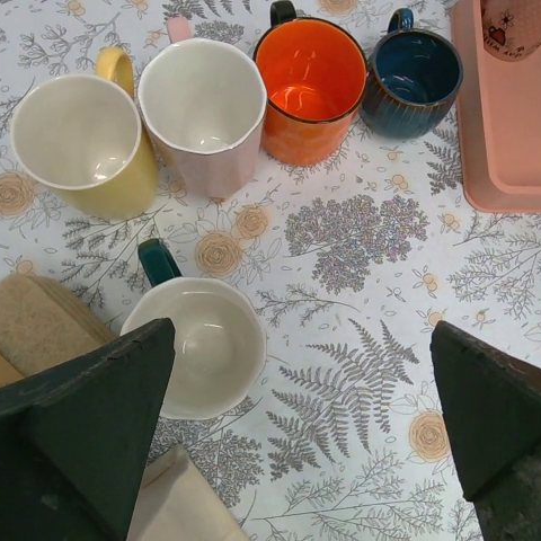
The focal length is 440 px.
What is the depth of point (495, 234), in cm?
41.0
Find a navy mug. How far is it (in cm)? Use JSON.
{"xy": [414, 78], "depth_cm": 41.5}
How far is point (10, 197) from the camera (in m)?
0.37
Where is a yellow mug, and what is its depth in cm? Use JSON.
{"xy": [79, 135], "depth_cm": 33.3}
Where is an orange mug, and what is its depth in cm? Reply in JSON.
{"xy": [309, 61], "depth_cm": 37.1}
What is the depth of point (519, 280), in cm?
40.4
